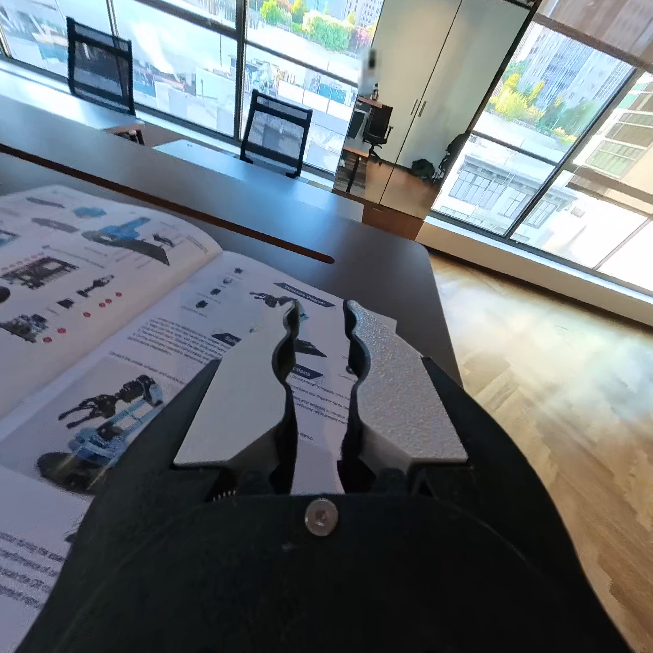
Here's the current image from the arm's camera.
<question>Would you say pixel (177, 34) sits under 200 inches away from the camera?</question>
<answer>Yes</answer>
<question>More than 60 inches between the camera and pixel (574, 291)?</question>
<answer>Yes</answer>
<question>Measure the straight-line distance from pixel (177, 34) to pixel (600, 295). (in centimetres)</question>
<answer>534.7 centimetres</answer>
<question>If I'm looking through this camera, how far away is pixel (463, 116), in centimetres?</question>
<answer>215.3 centimetres</answer>
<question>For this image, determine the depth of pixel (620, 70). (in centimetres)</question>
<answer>232.0 centimetres</answer>
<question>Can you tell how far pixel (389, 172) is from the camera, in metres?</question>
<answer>2.493 metres</answer>
